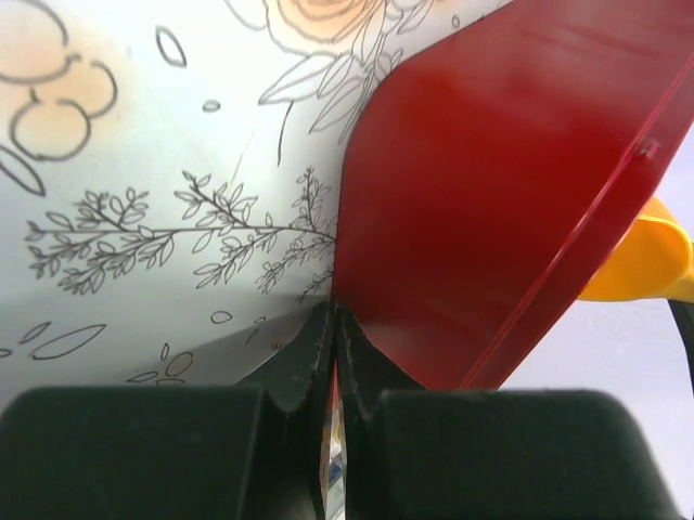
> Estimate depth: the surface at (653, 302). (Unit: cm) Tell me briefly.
Depth: 69.2 cm.
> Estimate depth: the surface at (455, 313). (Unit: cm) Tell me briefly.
Depth: 10.4 cm.
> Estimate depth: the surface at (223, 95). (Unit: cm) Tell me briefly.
Depth: 6.6 cm.
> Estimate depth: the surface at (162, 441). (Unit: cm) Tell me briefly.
Depth: 3.0 cm.
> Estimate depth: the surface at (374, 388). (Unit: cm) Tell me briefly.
Depth: 7.8 cm.
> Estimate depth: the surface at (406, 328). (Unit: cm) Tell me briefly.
Depth: 11.9 cm.
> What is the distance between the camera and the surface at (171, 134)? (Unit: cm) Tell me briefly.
It's roughly 6.2 cm from the lens.
